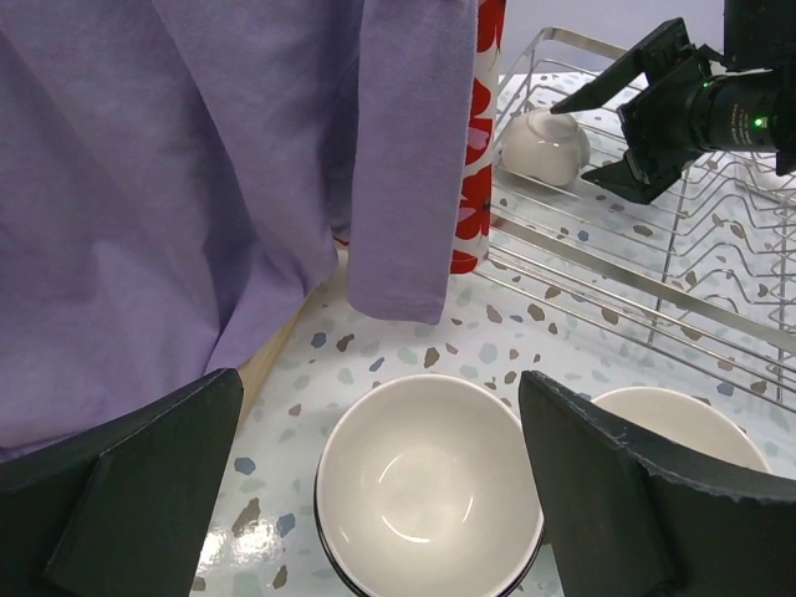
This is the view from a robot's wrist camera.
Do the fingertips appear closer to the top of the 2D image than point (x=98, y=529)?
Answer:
Yes
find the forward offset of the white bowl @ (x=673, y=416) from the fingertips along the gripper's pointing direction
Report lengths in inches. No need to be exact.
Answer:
3 inches
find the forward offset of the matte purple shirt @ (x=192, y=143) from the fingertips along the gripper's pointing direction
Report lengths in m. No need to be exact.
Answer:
0.14 metres
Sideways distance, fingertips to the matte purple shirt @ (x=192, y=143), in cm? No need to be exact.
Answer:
Left 10 centimetres
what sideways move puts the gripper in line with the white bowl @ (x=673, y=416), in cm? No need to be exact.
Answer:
Right 18 centimetres
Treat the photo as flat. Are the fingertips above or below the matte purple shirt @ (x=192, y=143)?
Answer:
Below
